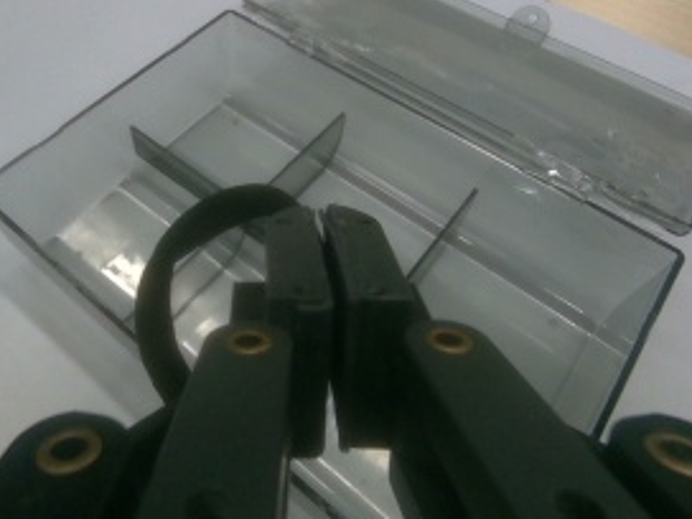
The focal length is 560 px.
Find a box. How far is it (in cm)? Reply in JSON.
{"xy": [403, 105], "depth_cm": 20.0}
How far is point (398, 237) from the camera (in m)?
0.216
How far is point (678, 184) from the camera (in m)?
0.200
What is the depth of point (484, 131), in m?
0.189
